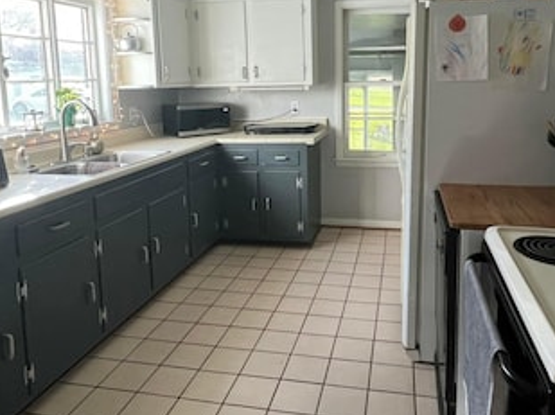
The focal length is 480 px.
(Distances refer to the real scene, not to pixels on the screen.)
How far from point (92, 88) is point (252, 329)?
2043mm

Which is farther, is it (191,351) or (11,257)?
(191,351)

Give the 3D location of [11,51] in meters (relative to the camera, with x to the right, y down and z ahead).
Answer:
(-1.48, -0.90, 2.72)

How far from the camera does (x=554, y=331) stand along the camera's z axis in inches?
32.4

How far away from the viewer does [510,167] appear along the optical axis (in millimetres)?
2013

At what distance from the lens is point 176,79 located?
385 centimetres

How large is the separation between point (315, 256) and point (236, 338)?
4.09ft

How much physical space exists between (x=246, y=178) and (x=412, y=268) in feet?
6.15

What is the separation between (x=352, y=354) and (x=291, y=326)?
0.42 meters

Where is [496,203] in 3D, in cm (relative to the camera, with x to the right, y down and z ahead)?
(83, -2, 176)

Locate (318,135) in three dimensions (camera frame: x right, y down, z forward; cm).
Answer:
(36, -62, 392)

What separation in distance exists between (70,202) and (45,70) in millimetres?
1191

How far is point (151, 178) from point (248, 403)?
139 centimetres

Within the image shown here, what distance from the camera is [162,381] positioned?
7.80 ft

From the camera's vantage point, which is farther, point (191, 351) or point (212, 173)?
point (212, 173)

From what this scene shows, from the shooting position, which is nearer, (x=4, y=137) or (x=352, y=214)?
(x=4, y=137)

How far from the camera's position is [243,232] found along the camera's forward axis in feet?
13.1

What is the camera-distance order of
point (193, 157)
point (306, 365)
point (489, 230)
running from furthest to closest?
point (193, 157) → point (306, 365) → point (489, 230)

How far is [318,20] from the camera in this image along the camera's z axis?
3.99 meters

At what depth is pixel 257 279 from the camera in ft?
11.2

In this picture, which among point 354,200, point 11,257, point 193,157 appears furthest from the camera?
point 354,200

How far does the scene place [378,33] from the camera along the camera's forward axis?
395 cm

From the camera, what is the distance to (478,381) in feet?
3.82
